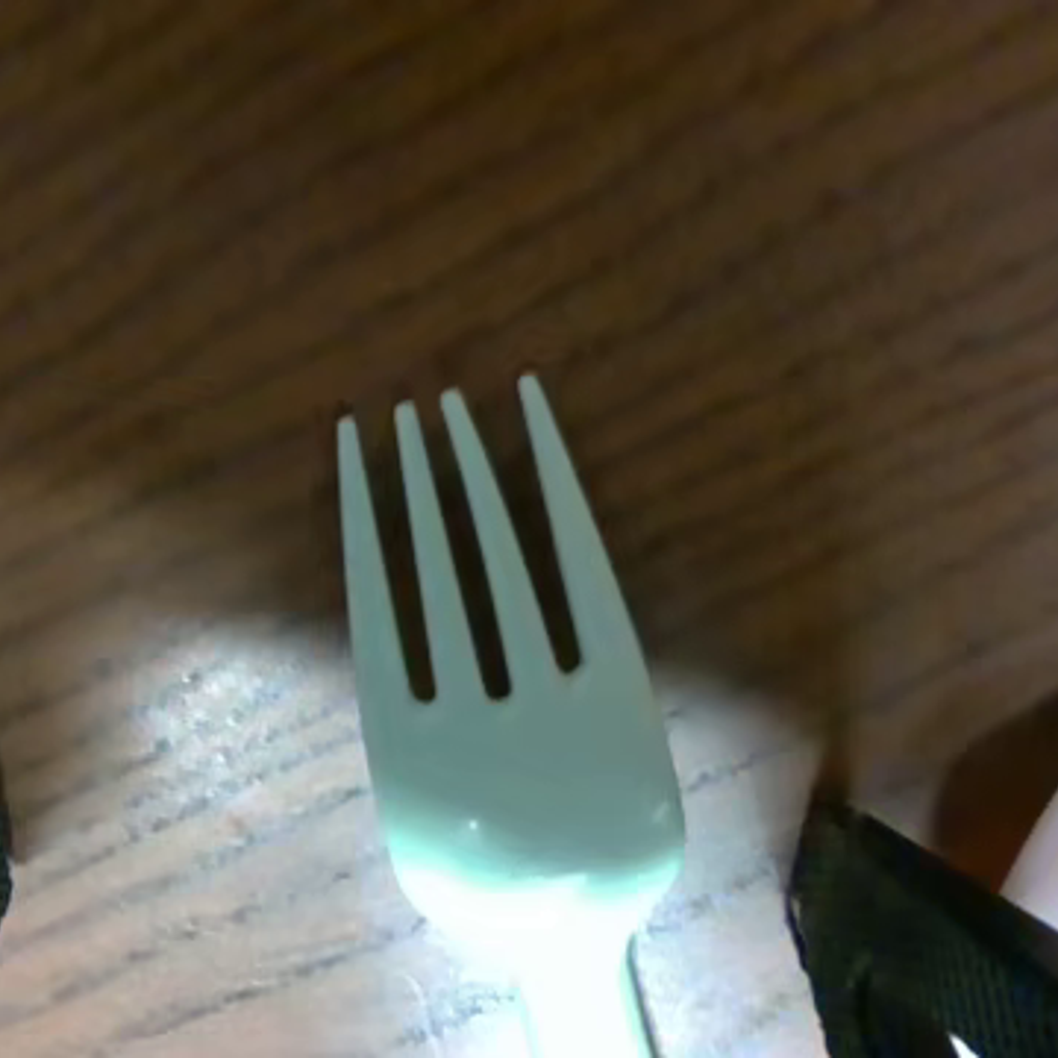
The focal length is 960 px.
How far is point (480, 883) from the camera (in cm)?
8.2
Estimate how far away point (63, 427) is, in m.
0.082
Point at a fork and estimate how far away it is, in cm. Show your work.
Position in the image: (524, 780)
Endpoints: (370, 764), (653, 698)
Apparent span = sqrt((653 - 370)^2 + (764 - 698)^2) = 291 px
Actual span ≈ 2.5 cm
Depth = focal length * actual span / apparent span = 960 * 2.5 / 291 = 8.2 cm
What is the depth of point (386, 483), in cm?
8.2
